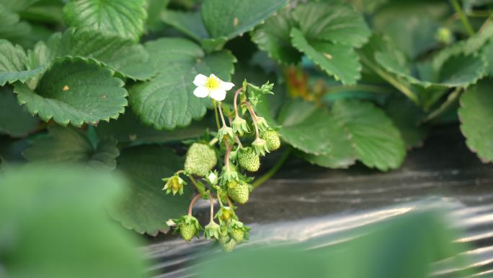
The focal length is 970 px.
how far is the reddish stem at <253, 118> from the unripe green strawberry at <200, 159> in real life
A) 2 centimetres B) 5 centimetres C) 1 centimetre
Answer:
B)
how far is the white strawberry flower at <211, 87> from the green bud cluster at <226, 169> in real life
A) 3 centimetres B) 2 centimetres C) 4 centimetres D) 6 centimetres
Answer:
D)
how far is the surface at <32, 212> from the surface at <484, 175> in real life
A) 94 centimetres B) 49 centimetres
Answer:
B)
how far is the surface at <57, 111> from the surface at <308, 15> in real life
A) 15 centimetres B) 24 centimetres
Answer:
B)
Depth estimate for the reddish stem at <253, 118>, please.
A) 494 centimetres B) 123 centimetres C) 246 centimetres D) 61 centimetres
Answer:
D)
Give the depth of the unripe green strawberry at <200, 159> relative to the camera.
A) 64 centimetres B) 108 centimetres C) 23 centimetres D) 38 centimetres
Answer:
A)
